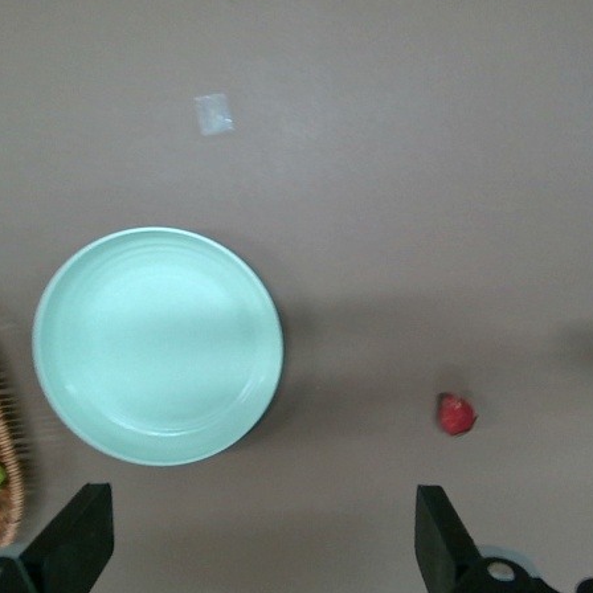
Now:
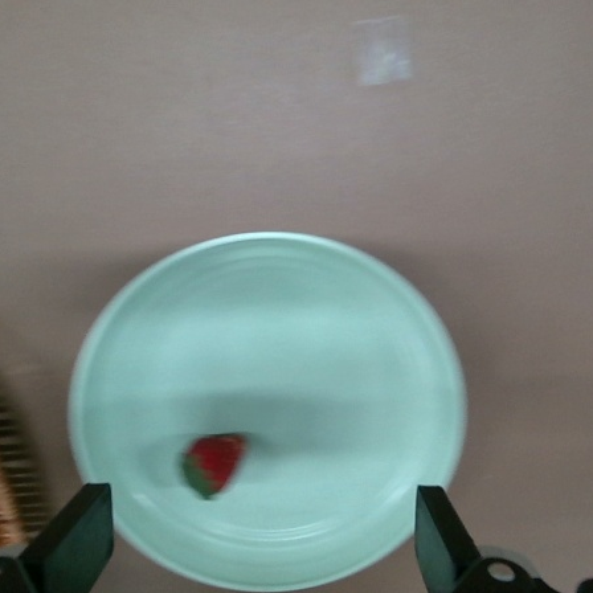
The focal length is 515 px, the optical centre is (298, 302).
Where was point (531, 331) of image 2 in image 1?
[331, 284]
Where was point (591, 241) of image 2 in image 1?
[361, 223]
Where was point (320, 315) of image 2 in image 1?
[190, 280]
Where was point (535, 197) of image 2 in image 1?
[320, 197]
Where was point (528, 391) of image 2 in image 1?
[335, 324]
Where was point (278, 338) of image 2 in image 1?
[164, 296]
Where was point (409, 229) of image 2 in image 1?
[242, 222]
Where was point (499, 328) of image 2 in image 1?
[309, 283]
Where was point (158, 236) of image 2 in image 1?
[85, 236]
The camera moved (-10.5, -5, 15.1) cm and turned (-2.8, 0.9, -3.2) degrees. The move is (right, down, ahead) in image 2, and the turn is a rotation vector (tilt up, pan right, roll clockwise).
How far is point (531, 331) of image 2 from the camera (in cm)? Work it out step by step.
In image 1: (331, 284)
Lens distortion: small
With the camera's turn undone = (331, 284) rotated by (2.8, -0.9, 3.2) degrees = (325, 260)
Parallax in x = 325 - 531 = -206 px
Pixels from centre = 325 - 298 = 27 px
Depth = (focal length · move right - pixels from centre · move ahead) / parallax = (515 · (-10.5) - 27 · 15.1) / (-206) = (-5407.5 - 407.7) / (-206) = -5815.2 / (-206) = 28.2 cm
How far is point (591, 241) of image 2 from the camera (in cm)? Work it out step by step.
In image 1: (361, 223)
Lens distortion: small
With the camera's turn undone = (361, 223) rotated by (2.8, -0.9, 3.2) degrees = (358, 201)
Parallax in x = 358 - 591 = -233 px
Pixels from centre = 358 - 298 = 60 px
Depth = (focal length · move right - pixels from centre · move ahead) / parallax = (515 · (-10.5) - 60 · 15.1) / (-233) = (-5407.5 - 906) / (-233) = -6313.5 / (-233) = 27.1 cm
